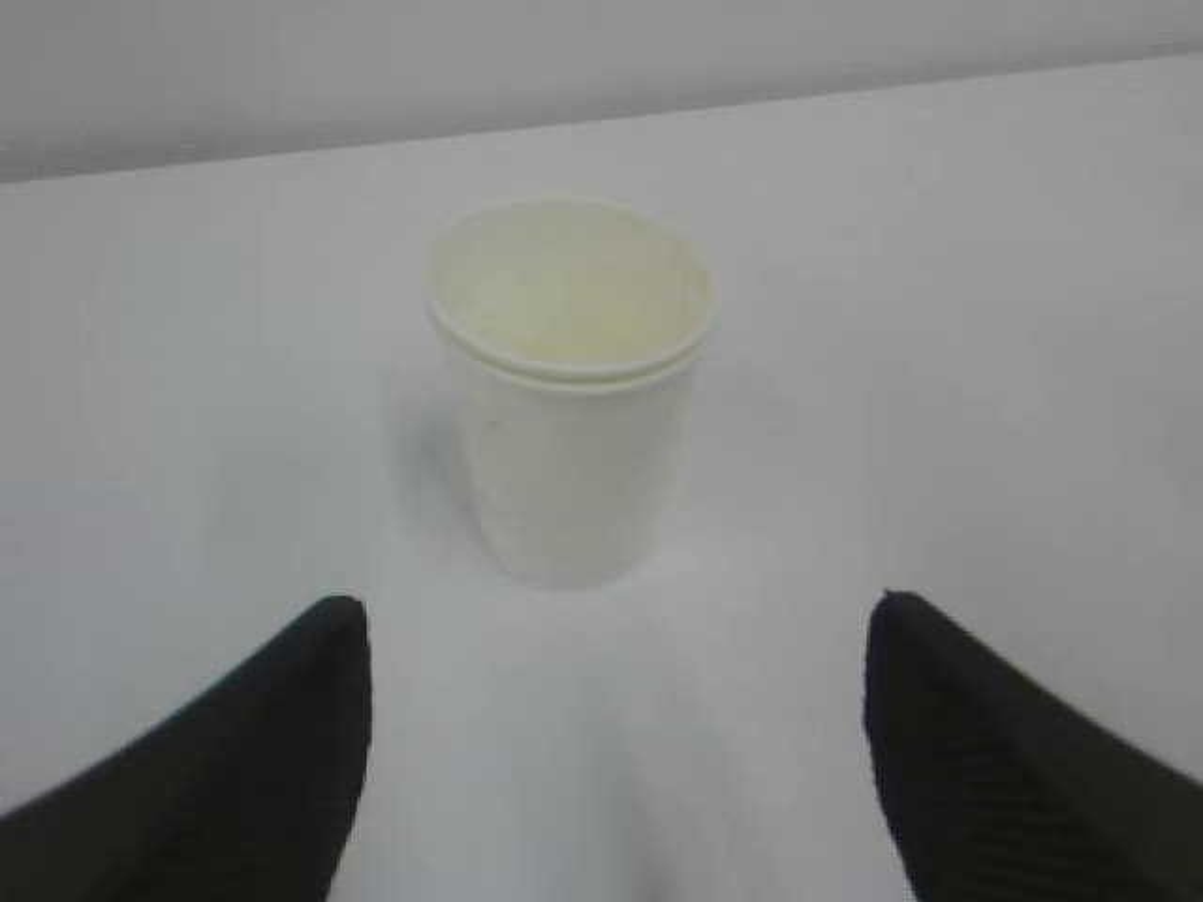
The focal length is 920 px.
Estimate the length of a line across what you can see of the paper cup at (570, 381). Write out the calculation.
Physical size ~ 10.1 cm
Endpoints: (570, 200), (570, 587)
Size in the image = 587 - 200 = 387 px
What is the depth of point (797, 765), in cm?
21.5
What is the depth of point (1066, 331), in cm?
34.7
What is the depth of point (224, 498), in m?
0.270
